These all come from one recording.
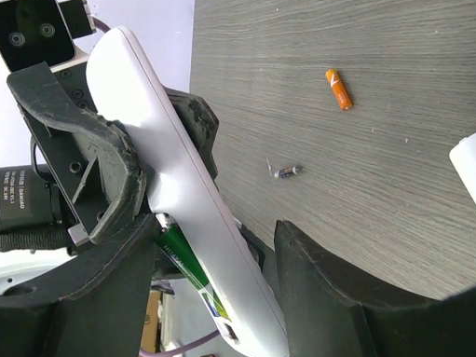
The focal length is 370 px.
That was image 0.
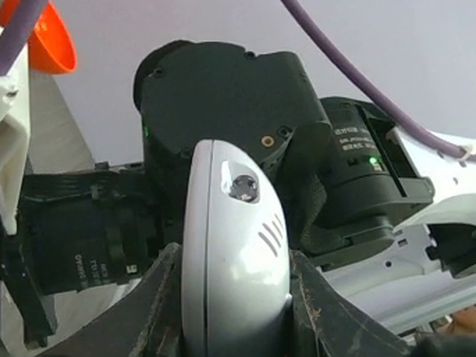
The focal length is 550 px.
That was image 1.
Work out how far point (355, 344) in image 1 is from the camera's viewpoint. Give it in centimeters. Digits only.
7.8
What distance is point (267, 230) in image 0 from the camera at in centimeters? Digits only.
46.9
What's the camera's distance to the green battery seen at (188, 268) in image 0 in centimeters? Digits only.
14.0
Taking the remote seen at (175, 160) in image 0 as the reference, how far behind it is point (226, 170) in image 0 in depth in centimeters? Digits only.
44.0
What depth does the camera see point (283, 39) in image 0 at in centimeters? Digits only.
42.0
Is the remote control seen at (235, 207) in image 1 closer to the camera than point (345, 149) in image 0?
Yes.
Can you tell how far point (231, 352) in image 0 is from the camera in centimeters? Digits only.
58.1
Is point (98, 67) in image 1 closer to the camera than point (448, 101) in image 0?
No.
